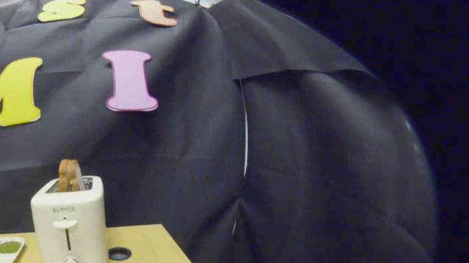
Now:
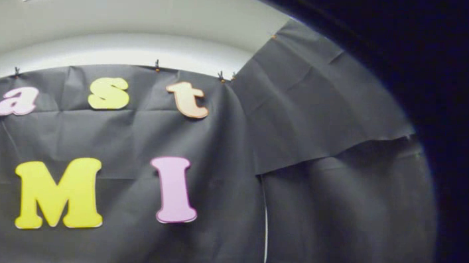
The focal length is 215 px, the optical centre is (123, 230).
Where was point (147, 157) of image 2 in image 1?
[99, 52]
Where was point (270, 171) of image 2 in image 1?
[251, 77]
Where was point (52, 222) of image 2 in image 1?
out of view
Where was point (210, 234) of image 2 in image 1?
[176, 129]
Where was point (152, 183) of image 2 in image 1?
[103, 73]
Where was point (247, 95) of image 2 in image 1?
[225, 17]
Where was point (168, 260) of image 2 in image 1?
[121, 154]
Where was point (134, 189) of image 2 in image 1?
[80, 80]
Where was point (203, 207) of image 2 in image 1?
[167, 99]
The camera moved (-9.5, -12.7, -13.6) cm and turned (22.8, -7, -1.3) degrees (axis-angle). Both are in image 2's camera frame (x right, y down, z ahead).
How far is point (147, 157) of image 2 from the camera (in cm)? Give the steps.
Same point in image 1: (99, 52)
Lens distortion: too large to triangulate
Depth ≈ 80.3 cm
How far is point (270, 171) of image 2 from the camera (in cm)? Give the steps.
Same point in image 1: (251, 77)
Lens distortion: too large to triangulate
Depth ≈ 72.2 cm
